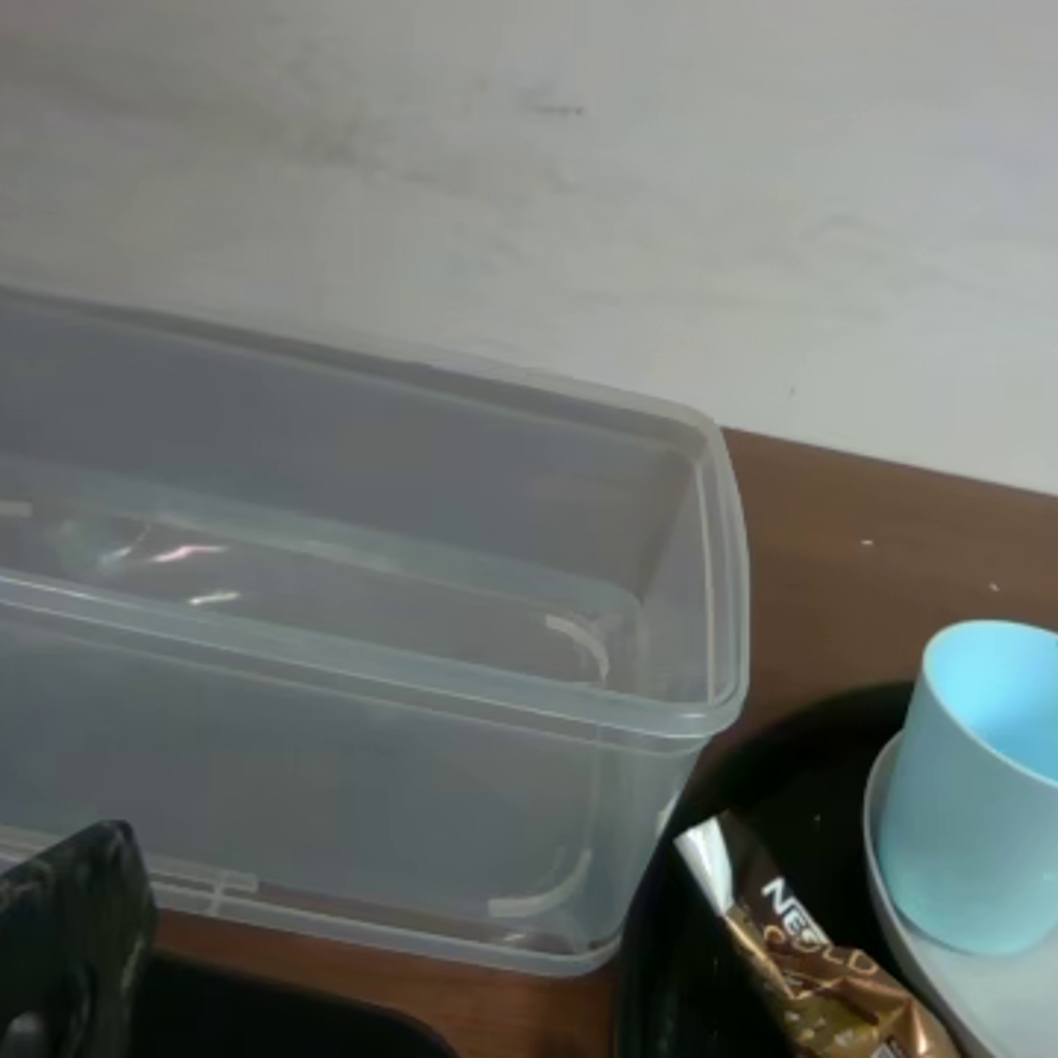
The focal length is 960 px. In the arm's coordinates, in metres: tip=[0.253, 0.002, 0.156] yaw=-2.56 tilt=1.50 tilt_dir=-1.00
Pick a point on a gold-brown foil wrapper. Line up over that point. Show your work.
Gold-brown foil wrapper: at (844, 1012)
Spot straight below the gripper: below the picture
Error right in the picture ≈ 0.093 m
Error up in the picture ≈ 0.087 m
Picture right, in the arm's axes = (cos(yaw), sin(yaw)) = (cos(-2.56), sin(-2.56)) = (-0.836, -0.549)
Picture up, in the arm's axes = (-sin(yaw), cos(yaw)) = (0.549, -0.836)
Move = error right × picture right + error up × picture up = 0.093 × (-0.836, -0.549) + 0.087 × (0.549, -0.836) = (-0.030, -0.124) m
Goal = tip + move = (0.253, 0.002) + (-0.030, -0.124) = (0.223, -0.122) m
Distance to move = √((-0.030)² + (-0.124)²) = 0.128 m
Lined up already (within 0.02 m)? 0.128 ≥ 0.02, so no
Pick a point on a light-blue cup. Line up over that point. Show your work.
Light-blue cup: at (1041, 739)
Spot straight below the gripper: below the picture
Error right in the picture ≈ 0.166 m
Error up in the picture ≈ 0.170 m
Picture right, in the arm's axes = (cos(yaw), sin(yaw)) = (cos(-2.56), sin(-2.56)) = (-0.836, -0.549)
Picture up, in the arm's axes = (-sin(yaw), cos(yaw)) = (0.549, -0.836)
Move = error right × picture right + error up × picture up = 0.166 × (-0.836, -0.549) + 0.170 × (0.549, -0.836) = (-0.045, -0.233) m
Goal = tip + move = (0.253, 0.002) + (-0.045, -0.233) = (0.208, -0.231) m
Distance to move = √((-0.045)² + (-0.233)²) = 0.237 m
Lined up already (within 0.02 m)? 0.237 ≥ 0.02, so no
